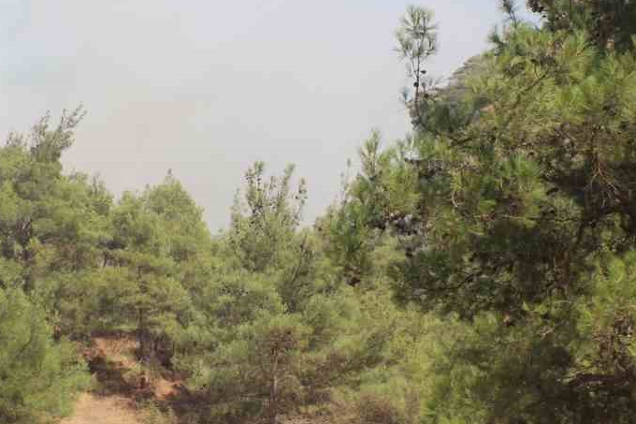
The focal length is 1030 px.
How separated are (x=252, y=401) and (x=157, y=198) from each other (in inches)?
1208

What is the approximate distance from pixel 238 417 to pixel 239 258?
6950 millimetres

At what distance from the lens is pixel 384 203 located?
10.2 meters

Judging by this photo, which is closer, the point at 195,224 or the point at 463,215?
the point at 463,215

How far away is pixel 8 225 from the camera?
2022 inches

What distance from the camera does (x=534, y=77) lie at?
948 centimetres

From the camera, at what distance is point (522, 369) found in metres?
15.5

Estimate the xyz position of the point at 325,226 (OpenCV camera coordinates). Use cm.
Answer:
(6, 14, 1062)

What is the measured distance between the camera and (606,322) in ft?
28.6

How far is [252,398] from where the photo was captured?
30562 millimetres

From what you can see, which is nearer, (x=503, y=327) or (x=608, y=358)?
(x=608, y=358)

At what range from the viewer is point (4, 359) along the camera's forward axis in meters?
30.5

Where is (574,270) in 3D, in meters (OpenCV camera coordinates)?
(2.49, 0.55, 10.53)

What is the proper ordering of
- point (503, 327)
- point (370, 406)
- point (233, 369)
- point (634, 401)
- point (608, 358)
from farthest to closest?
point (370, 406) → point (233, 369) → point (634, 401) → point (503, 327) → point (608, 358)

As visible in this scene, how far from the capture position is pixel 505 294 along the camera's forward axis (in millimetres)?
11121

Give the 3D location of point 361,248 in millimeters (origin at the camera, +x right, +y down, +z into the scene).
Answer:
(423, 362, 10604)

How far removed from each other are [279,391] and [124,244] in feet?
83.3

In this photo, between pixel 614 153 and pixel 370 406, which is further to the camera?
pixel 370 406

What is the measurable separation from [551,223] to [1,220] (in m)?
44.6

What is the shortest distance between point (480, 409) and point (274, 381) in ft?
41.5

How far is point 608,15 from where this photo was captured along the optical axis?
11276 mm

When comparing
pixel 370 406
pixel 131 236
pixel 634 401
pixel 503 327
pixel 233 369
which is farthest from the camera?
pixel 131 236

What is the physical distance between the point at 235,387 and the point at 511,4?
68.1ft
